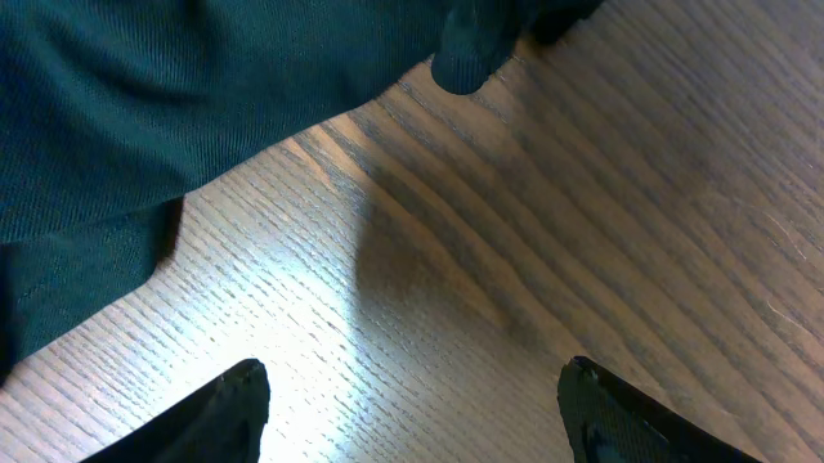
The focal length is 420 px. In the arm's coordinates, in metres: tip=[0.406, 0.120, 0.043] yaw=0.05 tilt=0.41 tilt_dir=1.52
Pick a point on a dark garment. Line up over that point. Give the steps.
Dark garment: at (156, 88)
Where the gripper would land: (405, 319)
Error right in the picture ≈ -0.073 m
Error up in the picture ≈ 0.074 m
Picture right, in the arm's axes = (cos(yaw), sin(yaw)) = (cos(0.05), sin(0.05)) = (0.999, 0.050)
Picture up, in the arm's axes = (-sin(yaw), cos(yaw)) = (-0.050, 0.999)
Move = error right * picture right + error up * picture up = -0.073 * (0.999, 0.050) + 0.074 * (-0.050, 0.999) = (-0.077, 0.070) m
Goal = tip + move = (0.406, 0.120) + (-0.077, 0.070) = (0.329, 0.190) m
Distance to move = sqrt((-0.077)^2 + 0.070^2) = 0.104 m
Lined up before moving (within 0.02 m)? 0.104 >= 0.02, so no
